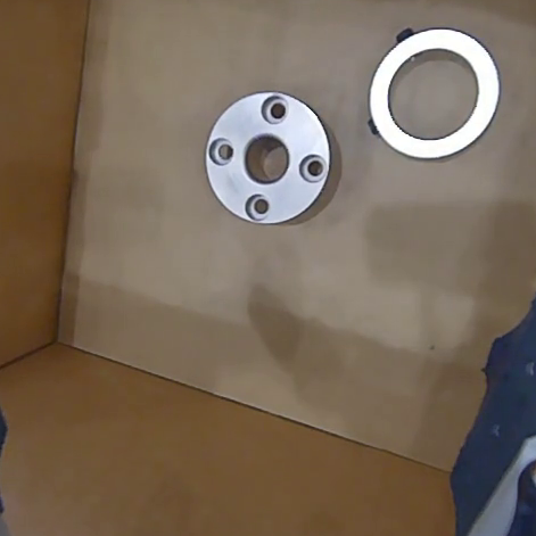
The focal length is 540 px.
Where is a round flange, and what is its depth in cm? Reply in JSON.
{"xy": [265, 157], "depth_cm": 25.7}
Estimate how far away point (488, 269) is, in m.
0.24
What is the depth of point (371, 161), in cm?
24.3
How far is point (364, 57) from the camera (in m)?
0.23
